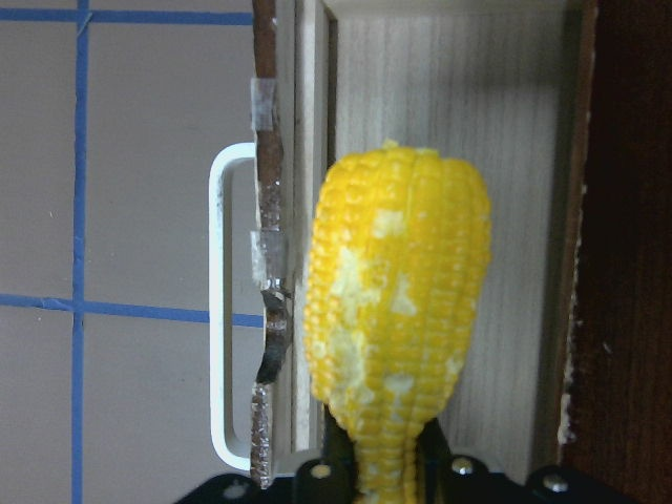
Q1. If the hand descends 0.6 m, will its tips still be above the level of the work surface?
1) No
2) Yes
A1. 1) No

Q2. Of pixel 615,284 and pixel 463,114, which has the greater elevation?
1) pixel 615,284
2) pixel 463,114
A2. 1) pixel 615,284

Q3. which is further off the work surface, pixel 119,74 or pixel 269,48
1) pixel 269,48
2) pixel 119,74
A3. 1) pixel 269,48

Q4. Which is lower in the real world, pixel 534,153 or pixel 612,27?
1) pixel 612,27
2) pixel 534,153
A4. 2) pixel 534,153

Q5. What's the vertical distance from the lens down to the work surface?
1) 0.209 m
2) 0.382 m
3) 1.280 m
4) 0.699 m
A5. 2) 0.382 m

